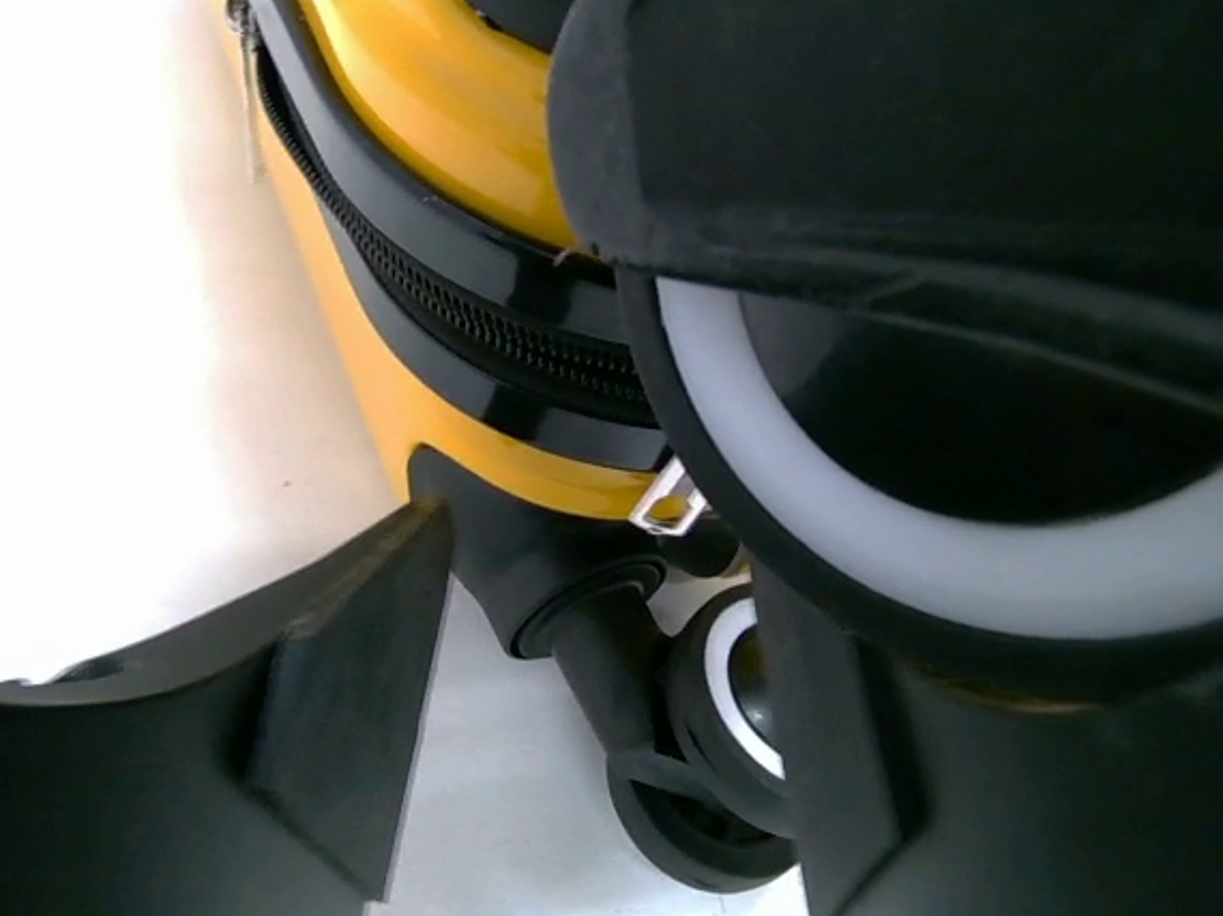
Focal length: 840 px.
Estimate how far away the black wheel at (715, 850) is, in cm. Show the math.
Actual span ≈ 3.8 cm
Edge pixels: (618, 816), (781, 874)
Span in pixels = √((781 − 618)² + (874 − 816)²) = 173 px
Depth = focal length × actual span ÷ span in pixels = 840 × 3.8 ÷ 173 = 18.5 cm
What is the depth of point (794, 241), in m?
0.044
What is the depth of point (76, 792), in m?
0.053
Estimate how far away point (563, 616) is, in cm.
19.2
